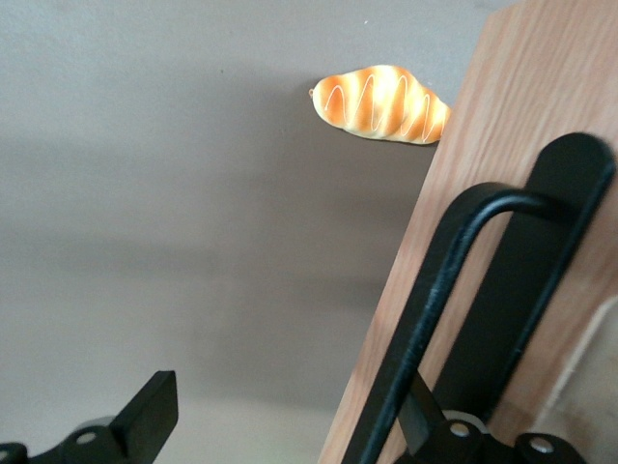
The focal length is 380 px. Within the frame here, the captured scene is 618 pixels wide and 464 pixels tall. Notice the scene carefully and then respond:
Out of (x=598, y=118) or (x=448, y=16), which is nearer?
(x=598, y=118)

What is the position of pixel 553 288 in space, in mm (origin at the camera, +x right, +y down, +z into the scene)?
(76, 16, 117)

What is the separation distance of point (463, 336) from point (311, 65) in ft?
0.906

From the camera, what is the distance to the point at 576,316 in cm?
11.0

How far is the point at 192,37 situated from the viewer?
0.314 meters

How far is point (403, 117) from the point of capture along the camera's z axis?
32.7cm

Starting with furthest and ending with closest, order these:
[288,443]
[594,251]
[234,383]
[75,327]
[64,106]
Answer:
[288,443] → [234,383] → [75,327] → [64,106] → [594,251]

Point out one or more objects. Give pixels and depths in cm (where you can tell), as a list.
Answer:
- panel (511, 106): 14.7 cm
- handle bar (454, 290)

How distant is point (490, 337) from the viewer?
0.435 ft

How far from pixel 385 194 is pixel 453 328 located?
0.242 meters

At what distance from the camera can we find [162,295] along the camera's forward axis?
0.382 metres

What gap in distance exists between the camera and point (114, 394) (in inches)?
16.15

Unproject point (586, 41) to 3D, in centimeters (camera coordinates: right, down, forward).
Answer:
(8.9, -6.4, 12.2)

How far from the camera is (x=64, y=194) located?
0.339 m

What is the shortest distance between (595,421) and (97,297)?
0.399 m

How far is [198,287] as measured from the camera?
15.13 inches

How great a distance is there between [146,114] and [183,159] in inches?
1.93

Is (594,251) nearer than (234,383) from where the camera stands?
Yes
